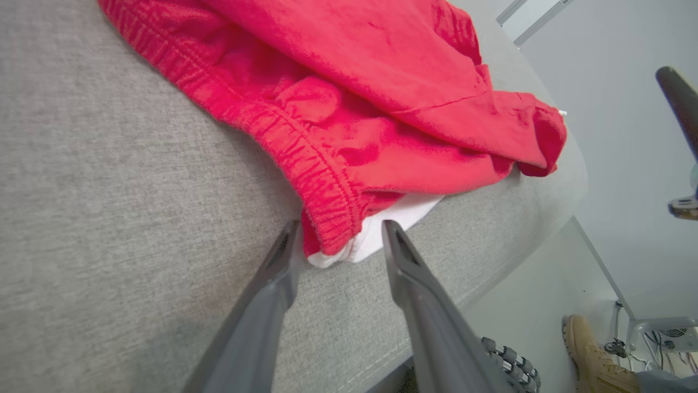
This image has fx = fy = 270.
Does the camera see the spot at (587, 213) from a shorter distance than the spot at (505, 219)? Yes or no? No
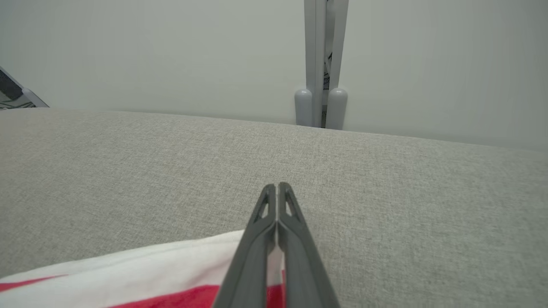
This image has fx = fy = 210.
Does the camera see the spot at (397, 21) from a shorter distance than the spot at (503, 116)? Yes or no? Yes
